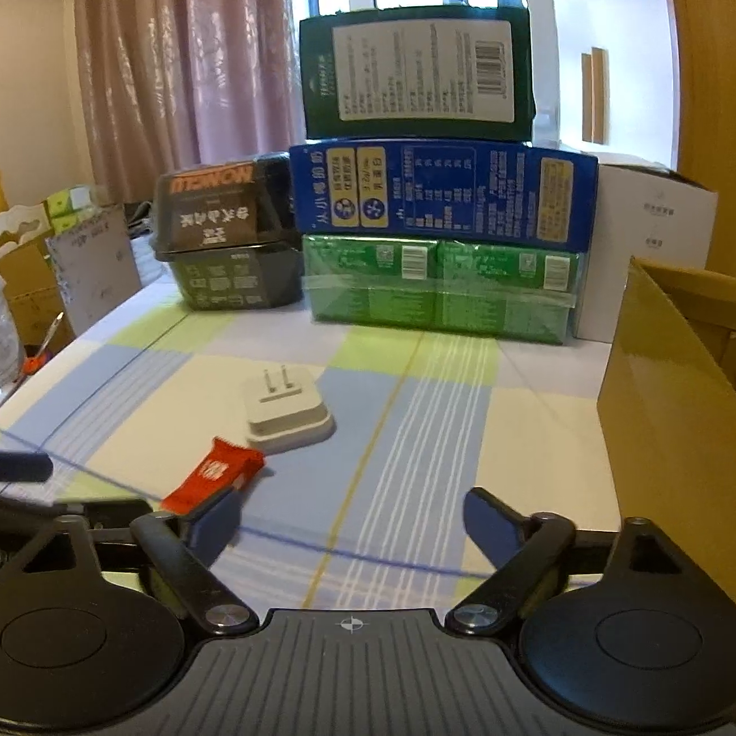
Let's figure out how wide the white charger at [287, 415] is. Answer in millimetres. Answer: 53 mm
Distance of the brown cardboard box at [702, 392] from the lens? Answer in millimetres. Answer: 133 mm
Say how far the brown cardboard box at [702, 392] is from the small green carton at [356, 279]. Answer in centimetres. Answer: 31.7 cm
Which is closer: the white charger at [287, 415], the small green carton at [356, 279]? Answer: the white charger
